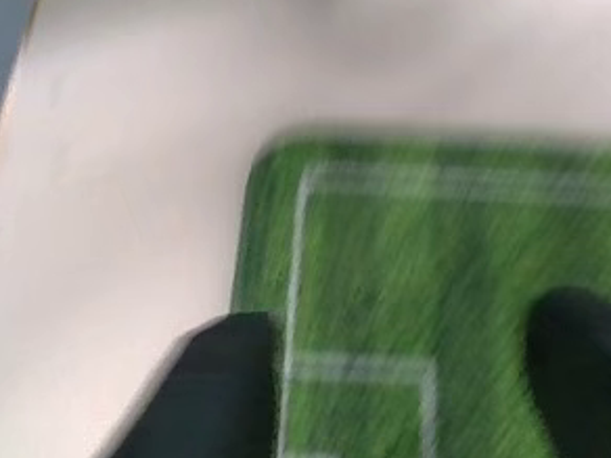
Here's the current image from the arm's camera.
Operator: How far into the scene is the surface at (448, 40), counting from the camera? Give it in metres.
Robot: 0.226 metres
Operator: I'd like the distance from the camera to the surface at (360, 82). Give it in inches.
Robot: 8.7 inches
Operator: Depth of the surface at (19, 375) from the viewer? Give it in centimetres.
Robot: 18.0 centimetres
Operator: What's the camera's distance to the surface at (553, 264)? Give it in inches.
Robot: 7.3 inches
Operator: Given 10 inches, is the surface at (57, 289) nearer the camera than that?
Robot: yes
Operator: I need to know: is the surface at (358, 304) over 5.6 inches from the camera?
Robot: yes
